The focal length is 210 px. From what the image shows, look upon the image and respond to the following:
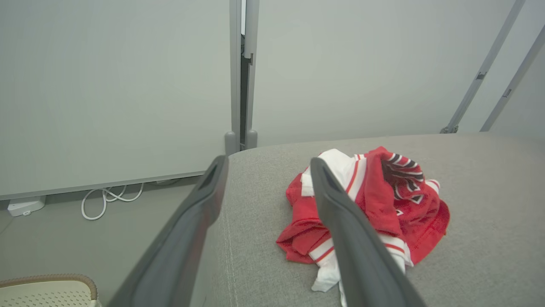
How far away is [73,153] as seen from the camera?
2.013 feet

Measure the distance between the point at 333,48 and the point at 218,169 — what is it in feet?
2.325

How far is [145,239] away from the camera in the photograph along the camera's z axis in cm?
63.0

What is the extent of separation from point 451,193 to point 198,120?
66.7 centimetres

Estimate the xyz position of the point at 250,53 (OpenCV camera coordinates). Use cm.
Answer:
(-6.1, -29.0, 61.1)

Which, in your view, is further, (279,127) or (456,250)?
(279,127)

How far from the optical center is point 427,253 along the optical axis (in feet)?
0.753

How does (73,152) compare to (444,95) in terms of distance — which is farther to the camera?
(444,95)

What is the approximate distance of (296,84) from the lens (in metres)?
0.710

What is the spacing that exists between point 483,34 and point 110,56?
132.7cm

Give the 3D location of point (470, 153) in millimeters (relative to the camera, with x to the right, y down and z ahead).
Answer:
(487, 4, 486)

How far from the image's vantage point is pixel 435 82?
2.874ft

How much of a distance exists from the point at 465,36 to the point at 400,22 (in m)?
0.343

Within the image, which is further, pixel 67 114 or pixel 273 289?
pixel 67 114

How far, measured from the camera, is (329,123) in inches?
33.47

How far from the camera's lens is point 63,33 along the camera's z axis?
455 mm

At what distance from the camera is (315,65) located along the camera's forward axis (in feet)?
2.248

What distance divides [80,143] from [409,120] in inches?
50.63

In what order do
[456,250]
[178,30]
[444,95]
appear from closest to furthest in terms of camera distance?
[456,250]
[178,30]
[444,95]

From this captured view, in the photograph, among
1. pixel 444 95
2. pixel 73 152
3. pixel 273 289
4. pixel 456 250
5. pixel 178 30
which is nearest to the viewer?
pixel 273 289

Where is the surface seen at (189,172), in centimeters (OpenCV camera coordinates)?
(-30.7, 7.9, 78.5)

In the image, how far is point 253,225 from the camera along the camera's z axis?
29.6cm

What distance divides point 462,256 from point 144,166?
0.829 meters
